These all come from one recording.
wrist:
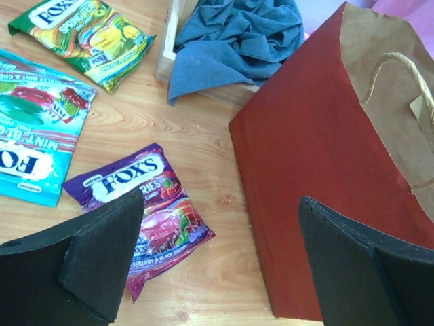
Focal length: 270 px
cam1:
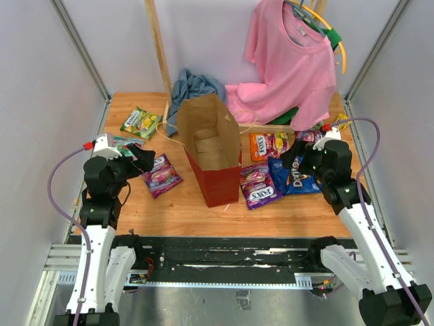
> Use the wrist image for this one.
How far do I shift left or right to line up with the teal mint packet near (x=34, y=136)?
21.7 cm left
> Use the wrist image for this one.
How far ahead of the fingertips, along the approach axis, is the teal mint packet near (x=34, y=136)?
About 13.2 cm
